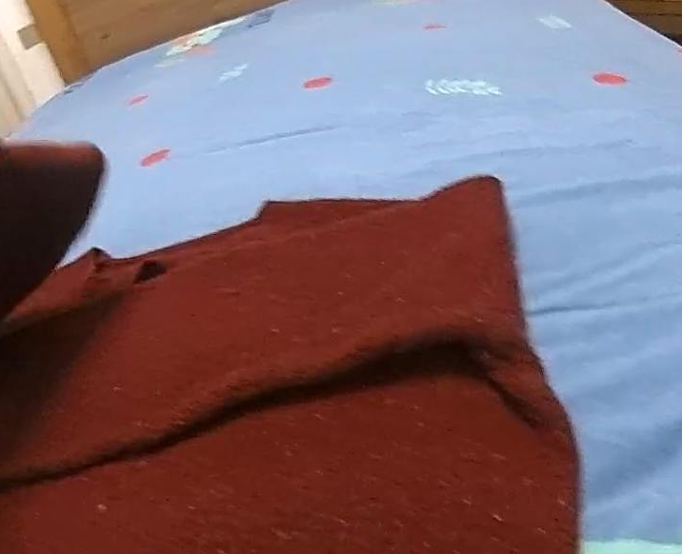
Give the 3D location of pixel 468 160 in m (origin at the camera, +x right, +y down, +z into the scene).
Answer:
(0.109, -0.105, 0.501)

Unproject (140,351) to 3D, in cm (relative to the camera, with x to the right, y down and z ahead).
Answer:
(-12.2, 4.2, 34.4)

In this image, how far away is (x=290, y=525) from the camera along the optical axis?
0.232 metres

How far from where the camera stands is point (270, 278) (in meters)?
0.366

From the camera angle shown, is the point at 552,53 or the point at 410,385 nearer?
the point at 410,385

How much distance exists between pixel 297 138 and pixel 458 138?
0.179 meters

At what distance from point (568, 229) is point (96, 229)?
45.2 centimetres

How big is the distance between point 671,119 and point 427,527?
19.62 inches

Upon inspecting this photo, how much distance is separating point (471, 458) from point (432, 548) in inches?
1.85

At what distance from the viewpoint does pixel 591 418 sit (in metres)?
0.257

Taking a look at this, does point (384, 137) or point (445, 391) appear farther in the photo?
point (384, 137)

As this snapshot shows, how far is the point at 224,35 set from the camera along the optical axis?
1376 millimetres

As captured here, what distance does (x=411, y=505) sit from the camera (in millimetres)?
228

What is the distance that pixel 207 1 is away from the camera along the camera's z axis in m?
1.659

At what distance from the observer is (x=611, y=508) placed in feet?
0.714

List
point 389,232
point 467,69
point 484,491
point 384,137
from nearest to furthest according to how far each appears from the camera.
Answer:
point 484,491, point 389,232, point 384,137, point 467,69

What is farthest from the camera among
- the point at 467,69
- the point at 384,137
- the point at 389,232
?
the point at 467,69

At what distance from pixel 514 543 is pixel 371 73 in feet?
2.264

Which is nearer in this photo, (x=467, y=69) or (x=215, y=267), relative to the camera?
(x=215, y=267)

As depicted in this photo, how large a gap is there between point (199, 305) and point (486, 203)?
193 millimetres

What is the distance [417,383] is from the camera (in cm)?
28.5

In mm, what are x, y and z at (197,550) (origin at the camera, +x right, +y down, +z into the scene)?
(-62, 116, 229)

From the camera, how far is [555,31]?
2.732ft
